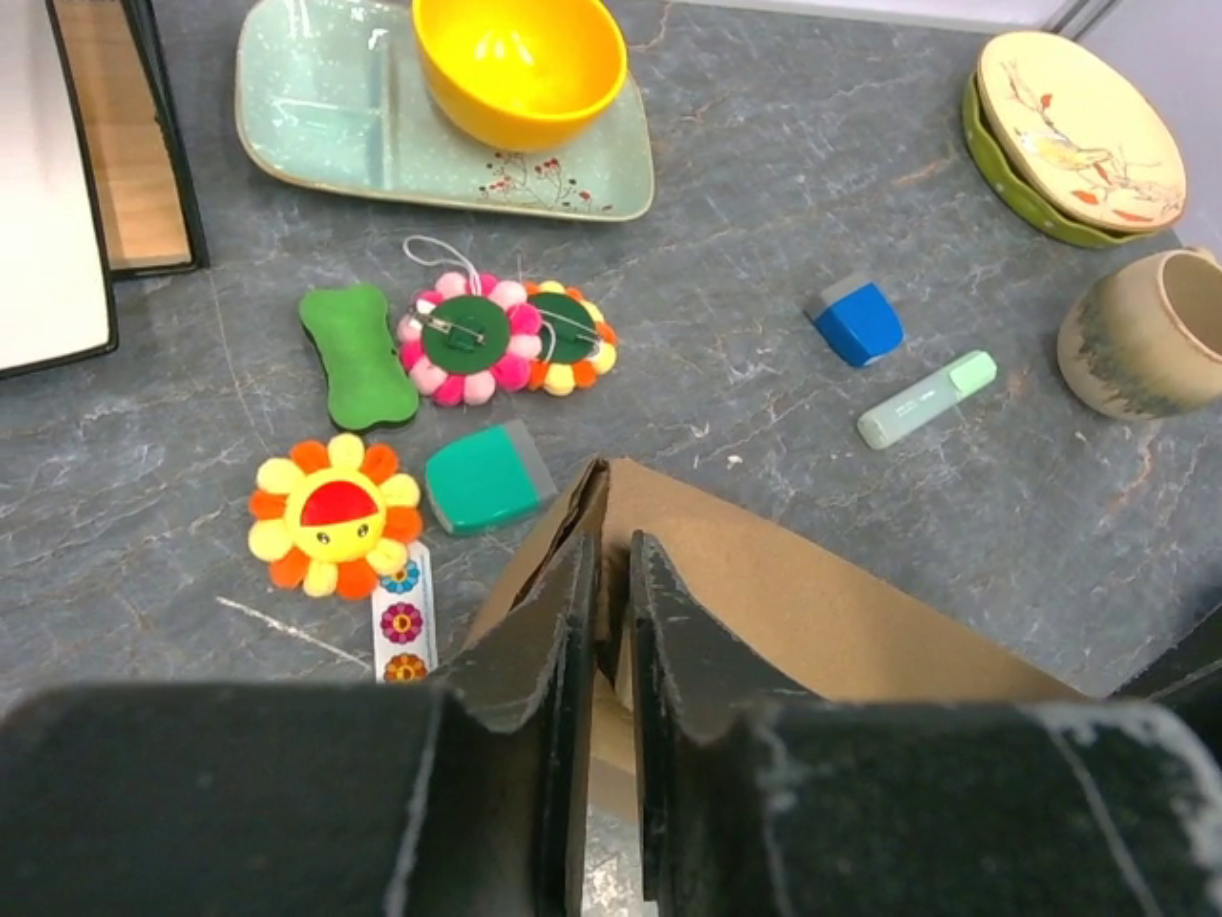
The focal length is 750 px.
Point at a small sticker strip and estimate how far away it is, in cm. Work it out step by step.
Location: (405, 621)
Opposite edges: (372, 614), (433, 611)
Apparent span = √((433 − 372)² + (614 − 611)²) = 61 px
Actual span ≈ 2.5 cm
Depth = focal length × actual span ÷ apparent span = 750 × 2.5 ÷ 61 = 30.7 cm
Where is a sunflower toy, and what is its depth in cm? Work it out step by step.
Location: (333, 507)
Opposite edges: (250, 511), (421, 520)
Apparent span = √((421 − 250)² + (520 − 511)²) = 171 px
Actual span ≈ 6.9 cm
Depth = focal length × actual span ÷ apparent span = 750 × 6.9 ÷ 171 = 30.3 cm
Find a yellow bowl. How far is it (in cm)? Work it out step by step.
Location: (524, 71)
Opposite edges: (426, 76), (625, 76)
Apparent span = 625 − 426 = 199 px
Actual span ≈ 10.3 cm
Depth = focal length × actual span ÷ apparent span = 750 × 10.3 ÷ 199 = 38.8 cm
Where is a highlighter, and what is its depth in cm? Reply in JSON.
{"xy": [905, 411], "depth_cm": 44.0}
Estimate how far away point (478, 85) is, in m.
0.405
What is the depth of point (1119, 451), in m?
0.509
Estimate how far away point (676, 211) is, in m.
0.462
